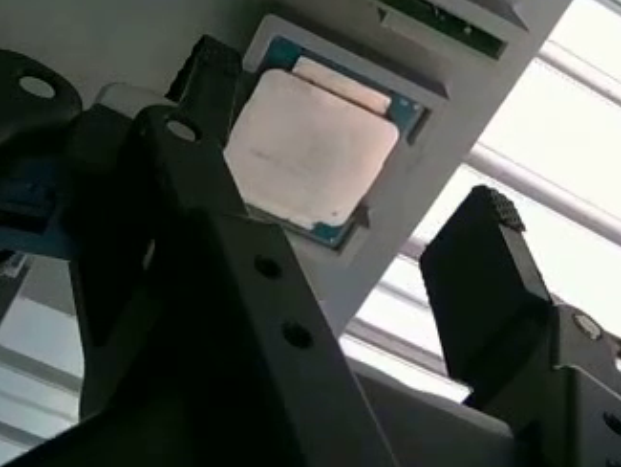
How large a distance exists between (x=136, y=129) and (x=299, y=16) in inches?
4.20

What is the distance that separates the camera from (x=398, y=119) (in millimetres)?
211

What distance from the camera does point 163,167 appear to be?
0.335 ft

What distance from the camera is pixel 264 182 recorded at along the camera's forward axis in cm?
22.1

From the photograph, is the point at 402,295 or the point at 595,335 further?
the point at 402,295

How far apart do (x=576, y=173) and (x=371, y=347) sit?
97 mm

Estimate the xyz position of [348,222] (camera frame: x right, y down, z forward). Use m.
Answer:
(0.012, -0.003, 0.234)

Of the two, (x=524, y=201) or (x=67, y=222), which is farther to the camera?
(x=524, y=201)

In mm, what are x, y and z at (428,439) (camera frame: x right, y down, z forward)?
(14, 23, 88)

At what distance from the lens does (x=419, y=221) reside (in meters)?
0.24

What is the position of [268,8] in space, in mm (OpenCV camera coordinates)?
(-12, -62, 206)

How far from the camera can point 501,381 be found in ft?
0.40

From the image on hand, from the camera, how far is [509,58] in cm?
18.8

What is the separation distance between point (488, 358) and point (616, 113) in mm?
132

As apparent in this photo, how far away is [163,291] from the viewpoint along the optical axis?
0.312 ft

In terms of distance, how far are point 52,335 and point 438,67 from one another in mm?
171

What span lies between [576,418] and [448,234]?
66 millimetres

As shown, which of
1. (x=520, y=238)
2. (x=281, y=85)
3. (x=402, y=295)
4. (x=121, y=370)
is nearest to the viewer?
(x=121, y=370)

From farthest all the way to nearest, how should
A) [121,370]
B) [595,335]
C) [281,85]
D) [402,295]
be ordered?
1. [402,295]
2. [281,85]
3. [595,335]
4. [121,370]

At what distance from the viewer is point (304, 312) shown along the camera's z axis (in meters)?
0.08

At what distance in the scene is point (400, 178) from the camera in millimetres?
234

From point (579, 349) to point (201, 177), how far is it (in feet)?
0.21

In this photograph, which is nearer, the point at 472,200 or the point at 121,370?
the point at 121,370
